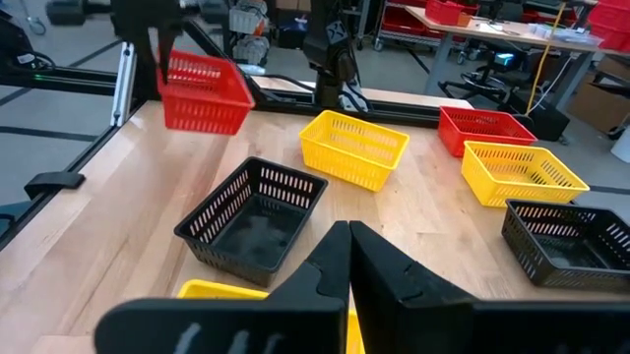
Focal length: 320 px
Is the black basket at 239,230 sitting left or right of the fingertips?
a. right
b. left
b
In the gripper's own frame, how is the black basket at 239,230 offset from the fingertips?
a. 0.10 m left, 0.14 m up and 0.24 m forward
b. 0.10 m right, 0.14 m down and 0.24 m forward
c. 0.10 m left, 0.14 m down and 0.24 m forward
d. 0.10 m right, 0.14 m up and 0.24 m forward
c
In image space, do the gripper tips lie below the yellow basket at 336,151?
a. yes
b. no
a
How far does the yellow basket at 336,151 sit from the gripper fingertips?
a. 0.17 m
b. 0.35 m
b
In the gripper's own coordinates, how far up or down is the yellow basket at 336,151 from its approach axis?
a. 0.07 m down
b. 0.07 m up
a
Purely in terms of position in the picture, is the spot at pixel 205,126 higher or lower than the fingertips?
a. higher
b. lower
a
